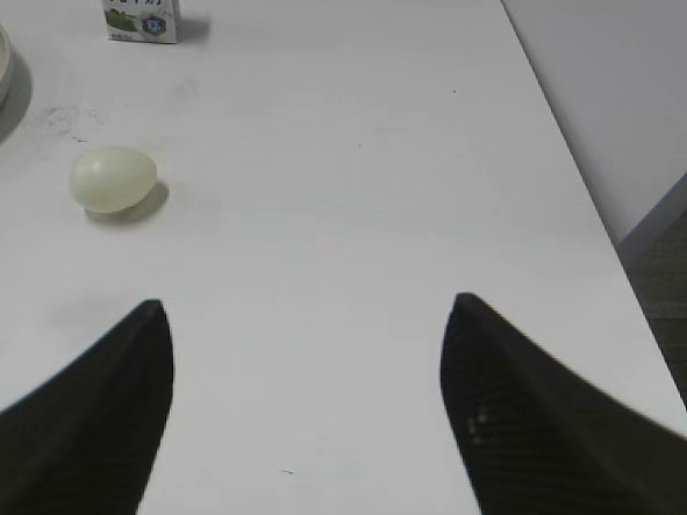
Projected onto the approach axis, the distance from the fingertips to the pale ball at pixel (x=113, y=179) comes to 26.8 cm.
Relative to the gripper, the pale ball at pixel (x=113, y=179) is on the left.
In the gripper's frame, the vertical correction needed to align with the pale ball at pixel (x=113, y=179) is 5.8 cm down.
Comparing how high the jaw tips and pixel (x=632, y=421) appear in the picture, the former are higher.
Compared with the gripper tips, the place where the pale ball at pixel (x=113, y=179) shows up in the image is higher.
